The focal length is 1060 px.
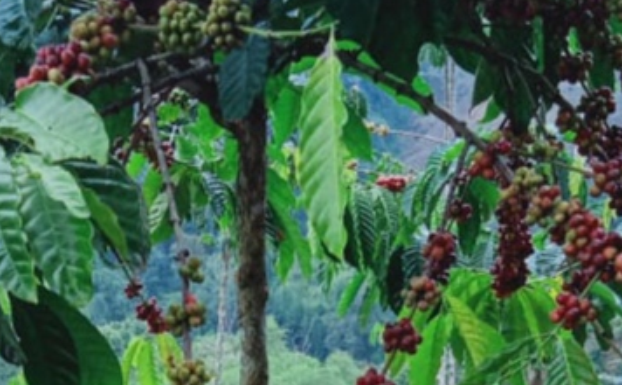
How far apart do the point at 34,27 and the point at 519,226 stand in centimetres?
45

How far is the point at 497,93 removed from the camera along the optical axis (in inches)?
44.7

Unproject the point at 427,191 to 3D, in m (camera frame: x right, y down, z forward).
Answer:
(0.18, 0.00, 1.70)

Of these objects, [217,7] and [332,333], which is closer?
[217,7]

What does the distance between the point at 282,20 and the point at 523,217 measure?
265 millimetres

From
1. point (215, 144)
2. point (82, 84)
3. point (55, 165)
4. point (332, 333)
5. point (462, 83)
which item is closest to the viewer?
point (55, 165)

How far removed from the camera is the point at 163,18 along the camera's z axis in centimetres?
83

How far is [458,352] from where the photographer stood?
1.44 m

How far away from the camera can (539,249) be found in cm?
178

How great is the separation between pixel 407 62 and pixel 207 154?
3.46ft

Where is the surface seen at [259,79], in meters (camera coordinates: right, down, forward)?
(-0.04, -0.09, 0.89)

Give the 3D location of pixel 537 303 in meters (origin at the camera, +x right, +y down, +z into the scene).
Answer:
(0.29, 0.14, 1.37)

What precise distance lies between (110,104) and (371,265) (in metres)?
0.74

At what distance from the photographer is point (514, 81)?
3.43 ft

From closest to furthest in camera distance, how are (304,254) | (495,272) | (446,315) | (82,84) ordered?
(82,84), (495,272), (446,315), (304,254)

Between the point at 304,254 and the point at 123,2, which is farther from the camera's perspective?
the point at 304,254

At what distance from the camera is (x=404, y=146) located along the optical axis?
20186mm

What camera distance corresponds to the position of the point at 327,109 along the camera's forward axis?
2.43 ft

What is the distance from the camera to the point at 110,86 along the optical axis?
3.29 feet

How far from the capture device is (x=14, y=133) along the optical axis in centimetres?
67

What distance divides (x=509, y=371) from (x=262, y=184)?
305mm

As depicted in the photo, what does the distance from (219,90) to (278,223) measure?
0.62 metres
